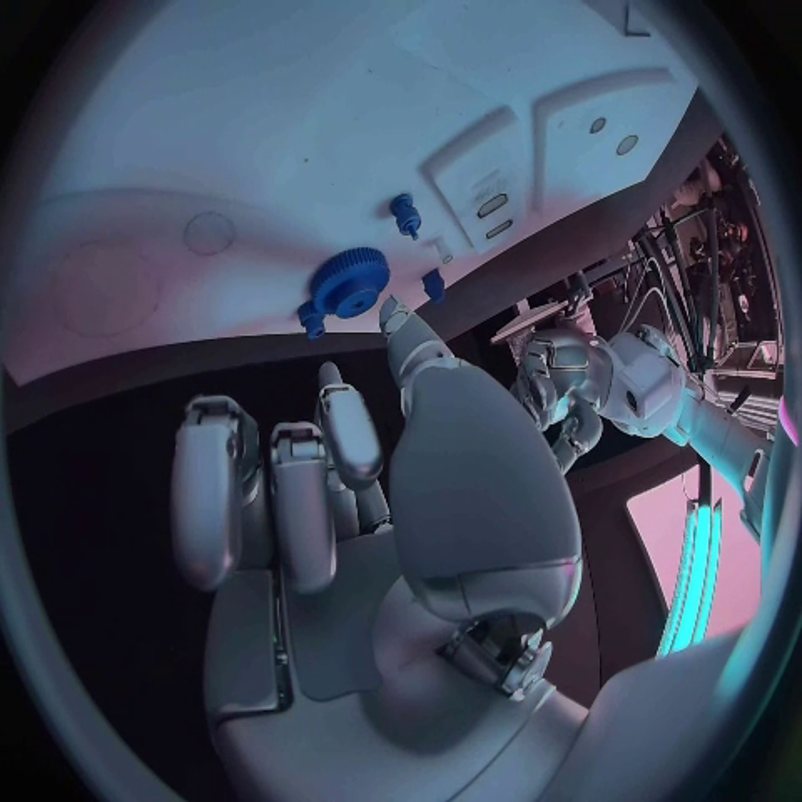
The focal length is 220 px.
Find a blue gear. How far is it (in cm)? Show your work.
Location: (355, 279)
Edges: (312, 302), (386, 265)
Span in pixels = √((386 - 312)² + (302 - 265)²) = 83 px
True span ≈ 5.5 cm
Depth = focal length × true span / span in pixels = 220 × 5.5 / 83 = 14.6 cm
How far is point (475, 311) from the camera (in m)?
0.455
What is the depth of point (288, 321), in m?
0.179
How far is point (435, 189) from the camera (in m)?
0.108
